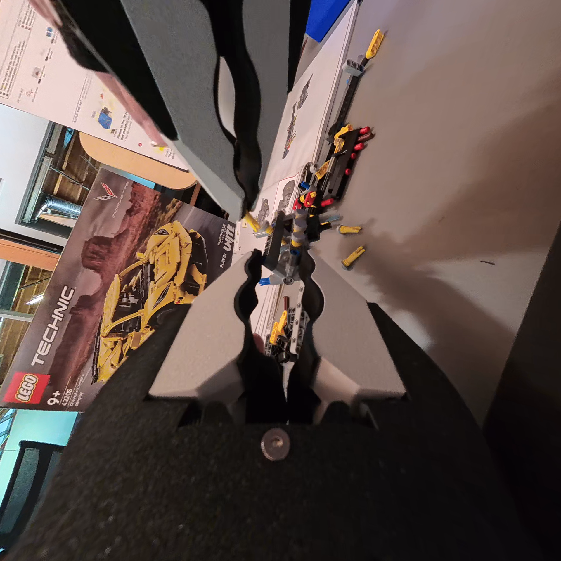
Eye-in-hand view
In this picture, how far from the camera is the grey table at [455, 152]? I'd estimate 140 millimetres.
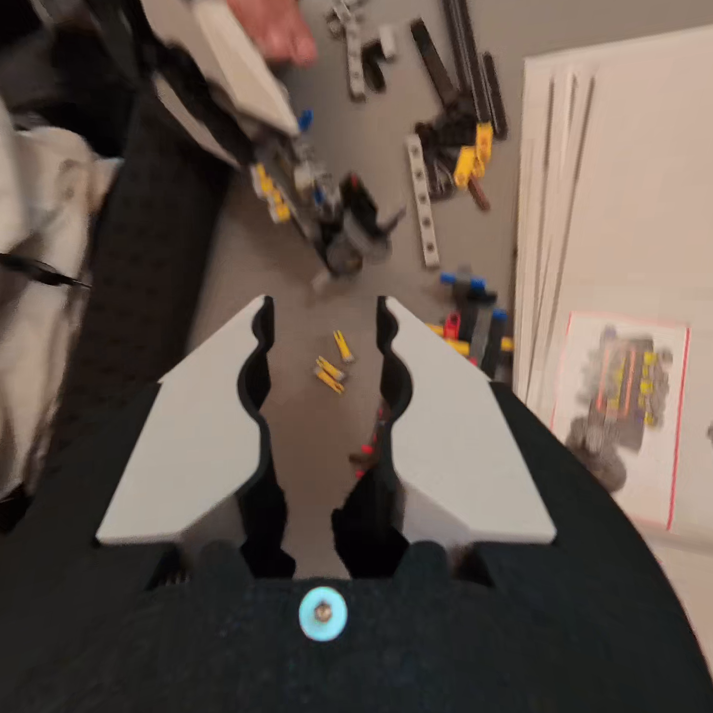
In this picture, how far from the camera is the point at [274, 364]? I'd estimate 272 millimetres.
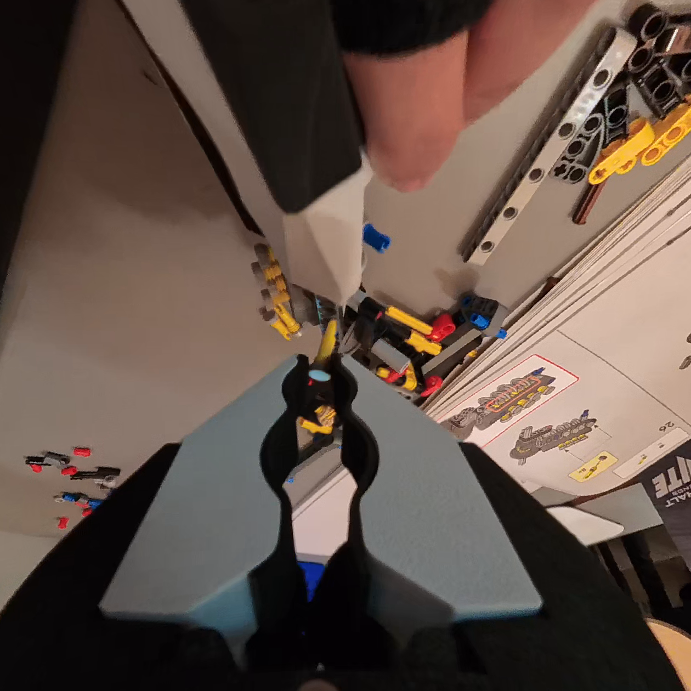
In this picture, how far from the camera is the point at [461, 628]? I'd estimate 58 millimetres.
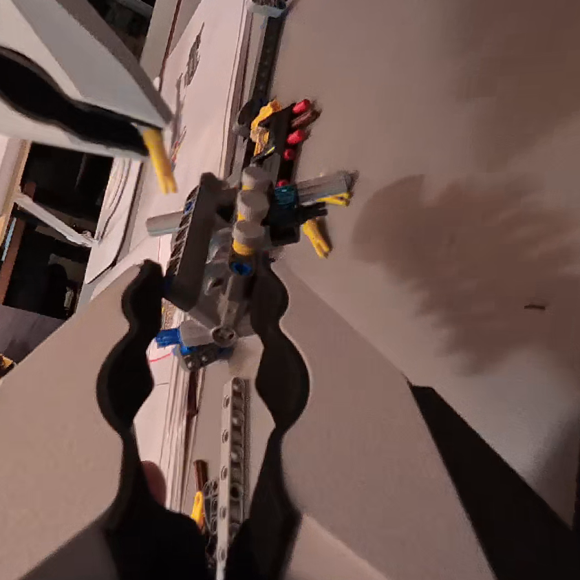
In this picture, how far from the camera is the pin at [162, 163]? I'd estimate 165 millimetres.
